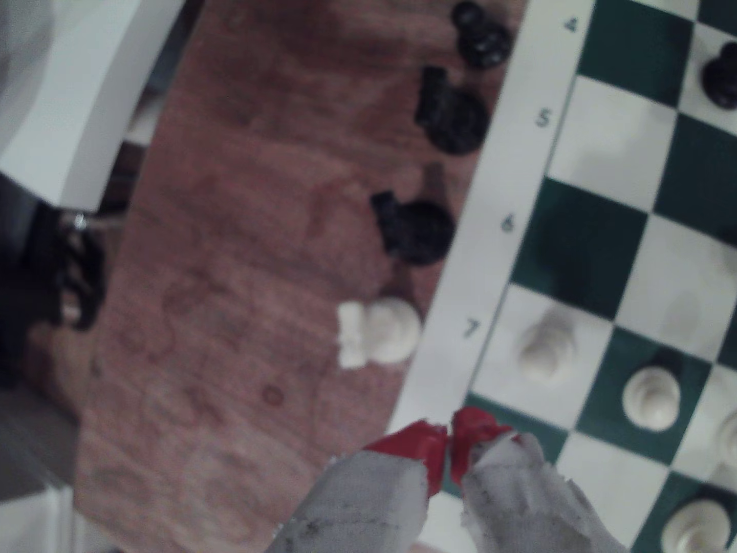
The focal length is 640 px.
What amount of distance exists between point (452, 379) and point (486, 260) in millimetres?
41

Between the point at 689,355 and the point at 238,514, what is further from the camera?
the point at 238,514

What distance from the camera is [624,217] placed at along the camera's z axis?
0.185 metres

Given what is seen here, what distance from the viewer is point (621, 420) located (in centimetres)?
18.4

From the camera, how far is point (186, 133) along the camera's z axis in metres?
0.247

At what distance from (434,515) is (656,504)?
0.255 ft

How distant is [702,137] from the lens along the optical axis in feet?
0.574

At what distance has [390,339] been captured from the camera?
0.197 meters

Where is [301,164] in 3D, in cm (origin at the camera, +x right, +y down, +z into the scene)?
(-2.4, -4.1, 22.7)

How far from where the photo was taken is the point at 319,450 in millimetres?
224

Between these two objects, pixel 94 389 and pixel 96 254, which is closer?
pixel 94 389

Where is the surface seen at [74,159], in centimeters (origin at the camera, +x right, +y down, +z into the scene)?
(-14.9, -6.0, 28.2)

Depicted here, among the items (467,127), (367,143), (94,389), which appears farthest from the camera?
(94,389)

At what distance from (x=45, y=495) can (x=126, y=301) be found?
1.755 ft

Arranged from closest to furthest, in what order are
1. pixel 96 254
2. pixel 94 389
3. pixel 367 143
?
1. pixel 367 143
2. pixel 94 389
3. pixel 96 254

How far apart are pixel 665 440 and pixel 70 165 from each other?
289 mm

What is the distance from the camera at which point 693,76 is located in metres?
0.175

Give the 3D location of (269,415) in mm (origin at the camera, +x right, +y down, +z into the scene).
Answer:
(-37, 52, 231)

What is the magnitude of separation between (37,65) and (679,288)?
0.338 m

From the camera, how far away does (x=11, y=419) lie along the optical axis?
2.410 ft

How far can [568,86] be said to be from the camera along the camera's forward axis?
191 millimetres

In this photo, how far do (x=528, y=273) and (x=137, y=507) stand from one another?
0.202 m

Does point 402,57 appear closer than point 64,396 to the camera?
Yes
